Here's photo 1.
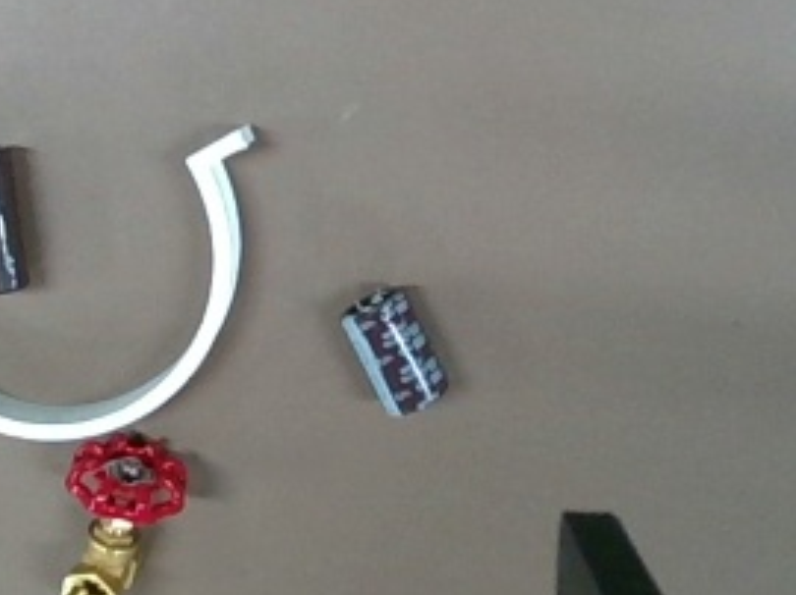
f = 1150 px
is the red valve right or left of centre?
left
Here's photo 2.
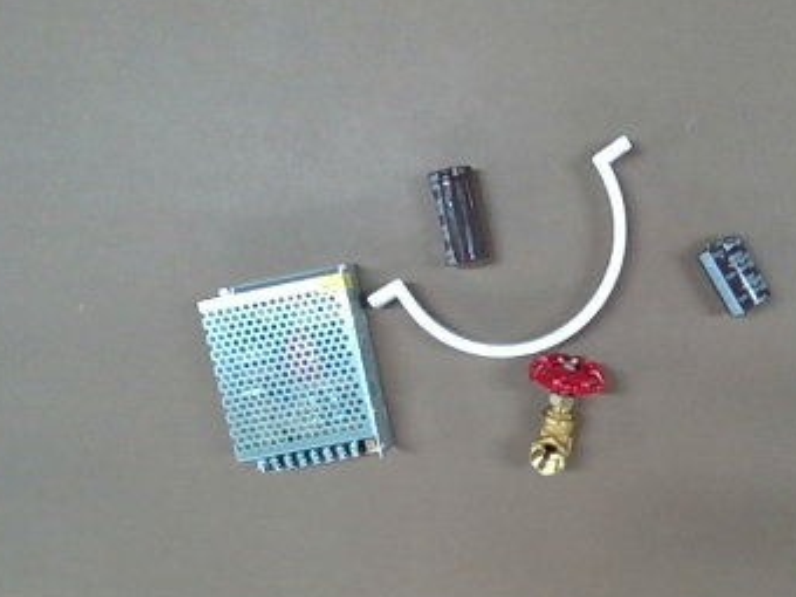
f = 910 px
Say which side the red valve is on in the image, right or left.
right
